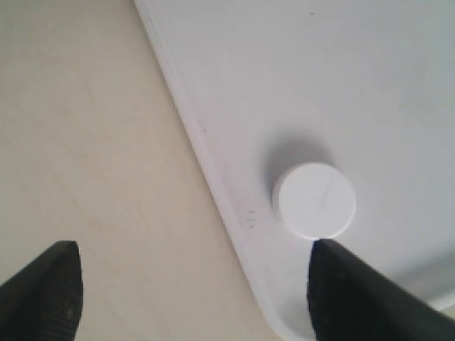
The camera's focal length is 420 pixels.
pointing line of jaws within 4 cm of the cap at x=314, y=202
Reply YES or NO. NO
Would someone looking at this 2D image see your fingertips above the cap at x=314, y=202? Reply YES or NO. NO.
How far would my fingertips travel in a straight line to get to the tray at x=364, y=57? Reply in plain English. Straight-line range from the fingertips to the tray at x=364, y=57: 6.5 in.
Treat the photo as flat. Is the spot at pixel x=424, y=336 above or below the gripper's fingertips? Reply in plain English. The spot at pixel x=424, y=336 appears below the gripper's fingertips in the photo.
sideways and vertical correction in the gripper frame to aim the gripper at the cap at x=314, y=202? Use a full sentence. The in-plane displacement from the gripper axis to the cap at x=314, y=202 amounts to 2.3 in to the right and 0.9 in down.
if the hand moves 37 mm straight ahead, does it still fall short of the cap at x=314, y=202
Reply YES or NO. YES
